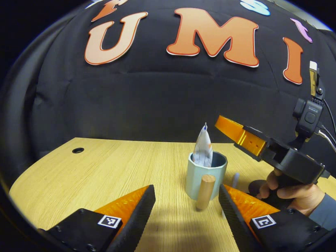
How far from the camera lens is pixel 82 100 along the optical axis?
20.21 inches

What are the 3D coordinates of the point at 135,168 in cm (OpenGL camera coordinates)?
(-9.9, -13.9, -36.2)

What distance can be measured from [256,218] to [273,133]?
64.2cm

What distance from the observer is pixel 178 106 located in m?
0.495

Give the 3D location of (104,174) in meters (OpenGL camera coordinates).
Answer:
(-0.187, -0.149, -0.317)

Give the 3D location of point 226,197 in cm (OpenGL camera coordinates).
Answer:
(5.6, -8.0, -10.0)

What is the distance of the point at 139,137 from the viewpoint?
0.559 m

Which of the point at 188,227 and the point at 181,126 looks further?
the point at 181,126

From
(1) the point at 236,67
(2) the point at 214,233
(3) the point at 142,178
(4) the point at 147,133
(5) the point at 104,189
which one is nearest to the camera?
(2) the point at 214,233

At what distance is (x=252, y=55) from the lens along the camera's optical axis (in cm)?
37.6

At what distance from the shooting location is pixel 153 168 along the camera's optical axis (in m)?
0.365

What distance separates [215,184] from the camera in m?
0.208

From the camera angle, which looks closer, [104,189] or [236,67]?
[104,189]

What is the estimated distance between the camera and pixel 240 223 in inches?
2.25

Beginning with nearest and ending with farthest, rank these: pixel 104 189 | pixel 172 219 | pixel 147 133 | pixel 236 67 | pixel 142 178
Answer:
pixel 172 219, pixel 104 189, pixel 142 178, pixel 236 67, pixel 147 133

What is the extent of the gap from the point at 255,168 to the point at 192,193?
0.259 meters

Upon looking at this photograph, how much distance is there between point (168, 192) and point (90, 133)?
514 millimetres

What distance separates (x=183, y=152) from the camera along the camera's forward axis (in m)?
0.465

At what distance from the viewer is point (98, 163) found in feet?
1.215

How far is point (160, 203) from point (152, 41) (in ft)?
1.896

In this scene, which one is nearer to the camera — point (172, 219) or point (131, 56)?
point (172, 219)

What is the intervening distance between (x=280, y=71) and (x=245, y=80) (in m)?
0.210

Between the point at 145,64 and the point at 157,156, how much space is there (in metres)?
0.388
